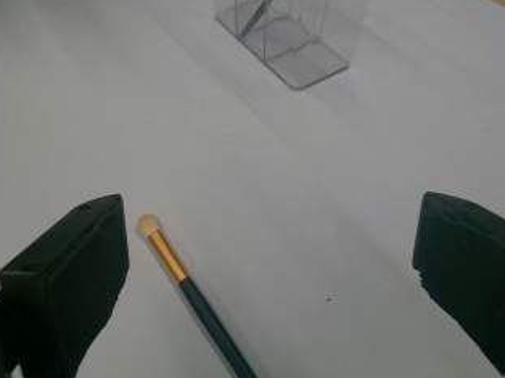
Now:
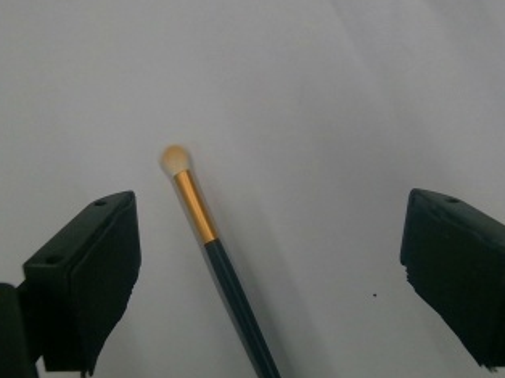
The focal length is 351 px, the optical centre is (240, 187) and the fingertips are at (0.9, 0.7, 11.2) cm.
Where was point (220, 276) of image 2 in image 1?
[194, 306]
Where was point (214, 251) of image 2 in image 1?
[187, 287]
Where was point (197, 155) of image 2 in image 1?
[166, 220]
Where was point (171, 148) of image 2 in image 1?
[143, 217]
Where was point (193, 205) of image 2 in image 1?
[166, 255]
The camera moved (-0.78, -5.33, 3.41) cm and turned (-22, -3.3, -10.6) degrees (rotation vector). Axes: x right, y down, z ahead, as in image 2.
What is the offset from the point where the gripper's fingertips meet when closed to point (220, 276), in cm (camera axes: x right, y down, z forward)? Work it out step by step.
Match in image 1: (194, 306)
Lens distortion: small
Corrected for the turn = (194, 306) rotated by (22, 3.3, 10.6) degrees = (208, 159)
Shift in y = 159 − 276 = -117 px
Pixels from centre = 159 − 187 = -28 px
Depth = (focal length × move down − pixels from centre × move ahead) ÷ shift = (351 × (-5.33) − (-28) × 3.41) ÷ (-117) = (-1870.83 − (-95.48)) ÷ (-117) = -1775.35 ÷ (-117) = 15.2 cm
Right of the camera = (x − centre x) × depth ÷ focal length = (220 − 240) × 15.2 ÷ 351 = -0.9 cm
Down from the camera = (y − centre y) × depth ÷ focal length = (276 − 187) × 15.2 ÷ 351 = 3.9 cm
From the fingertips = (right, down, depth) − fingertips = (-0.9, 3.9, 15.2) − (0.9, 0.7, 11.2) = (-1.8, 3.2, 4.0) cm
If I closed now, would that point be between the fingertips? no
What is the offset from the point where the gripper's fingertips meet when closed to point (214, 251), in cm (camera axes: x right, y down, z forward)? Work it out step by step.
Match in image 1: (187, 287)
Lens distortion: small
Corrected for the turn = (187, 287) rotated by (22, 3.3, 10.6) degrees = (204, 141)
Shift in y = 141 − 251 = -110 px
Pixels from centre = 141 − 187 = -46 px
Depth = (focal length × move down − pixels from centre × move ahead) ÷ shift = (351 × (-5.33) − (-46) × 3.41) ÷ (-110) = (-1870.83 − (-156.86)) ÷ (-110) = -1713.97 ÷ (-110) = 15.6 cm
Right of the camera = (x − centre x) × depth ÷ focal length = (214 − 240) × 15.6 ÷ 351 = -1.2 cm
Down from the camera = (y − centre y) × depth ÷ focal length = (251 − 187) × 15.6 ÷ 351 = 2.8 cm
From the fingertips = (right, down, depth) − fingertips = (-1.2, 2.8, 15.6) − (0.9, 0.7, 11.2) = (-2.1, 2.1, 4.4) cm
If I closed now, would that point be between the fingertips? no
